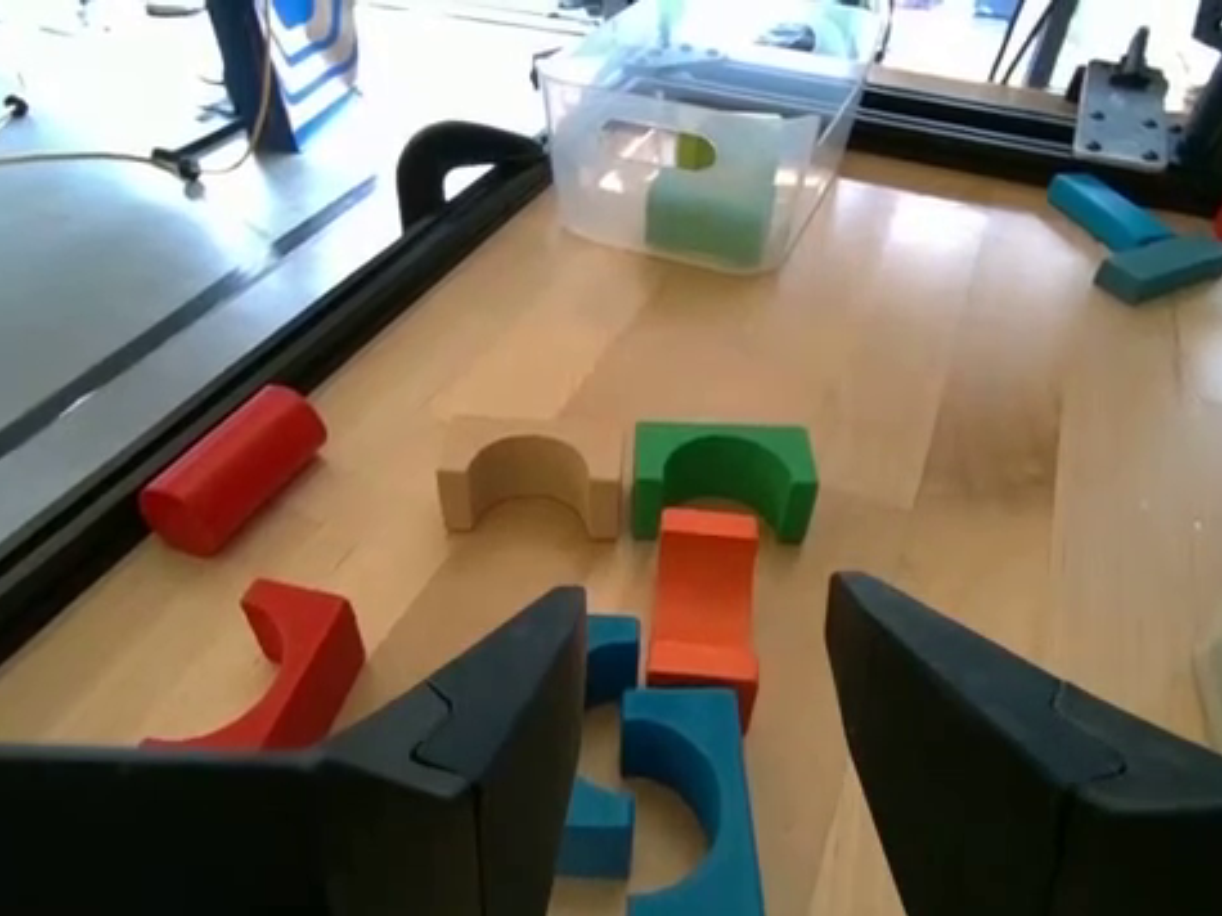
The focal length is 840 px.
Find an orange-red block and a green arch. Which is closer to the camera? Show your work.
Orange-red block: at (703, 598), depth ~ 25.3 cm
Green arch: at (721, 482), depth ~ 29.8 cm
Compare the depths: 25.3 < 29.8
Answer: orange-red block
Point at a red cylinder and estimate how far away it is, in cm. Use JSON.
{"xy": [235, 469], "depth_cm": 28.2}
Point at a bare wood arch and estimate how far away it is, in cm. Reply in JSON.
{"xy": [531, 482], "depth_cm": 30.1}
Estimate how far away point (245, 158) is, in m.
2.549
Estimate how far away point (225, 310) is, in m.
1.974
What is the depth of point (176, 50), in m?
3.180
